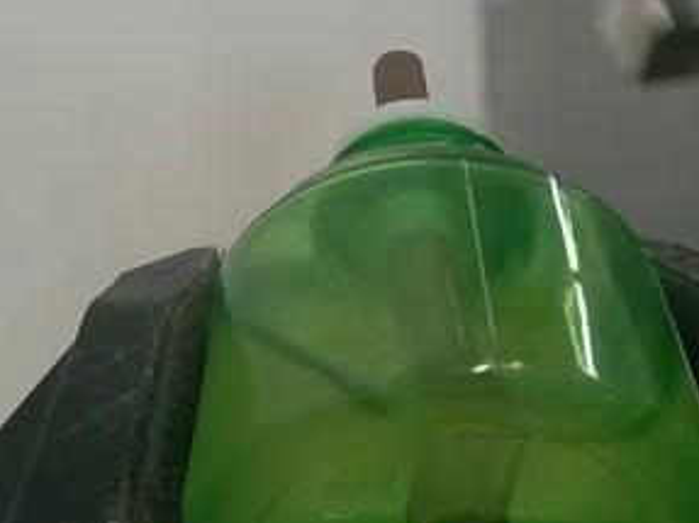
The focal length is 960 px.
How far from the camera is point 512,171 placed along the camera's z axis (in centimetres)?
8.4

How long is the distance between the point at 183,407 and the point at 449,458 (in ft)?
0.068

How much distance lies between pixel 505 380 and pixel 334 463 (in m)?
0.014

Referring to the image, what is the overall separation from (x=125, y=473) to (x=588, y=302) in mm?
36

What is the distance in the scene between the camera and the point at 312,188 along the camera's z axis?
8.7 centimetres

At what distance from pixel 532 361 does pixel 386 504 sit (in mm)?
16

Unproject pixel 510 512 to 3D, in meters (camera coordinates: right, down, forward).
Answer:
(0.012, 0.019, 0.074)

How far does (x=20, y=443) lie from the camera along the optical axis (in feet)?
0.224

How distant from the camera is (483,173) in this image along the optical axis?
83 millimetres

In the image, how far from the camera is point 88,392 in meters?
0.072

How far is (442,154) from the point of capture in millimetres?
85

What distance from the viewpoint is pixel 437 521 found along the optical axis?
75 mm

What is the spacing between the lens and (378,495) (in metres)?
0.073

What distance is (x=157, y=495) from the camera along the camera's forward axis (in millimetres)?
68

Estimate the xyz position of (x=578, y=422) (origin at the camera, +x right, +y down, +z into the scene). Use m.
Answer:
(0.016, 0.011, 0.069)

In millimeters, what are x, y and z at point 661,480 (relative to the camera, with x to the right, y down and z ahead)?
(23, 16, 72)

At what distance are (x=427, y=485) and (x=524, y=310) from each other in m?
0.015
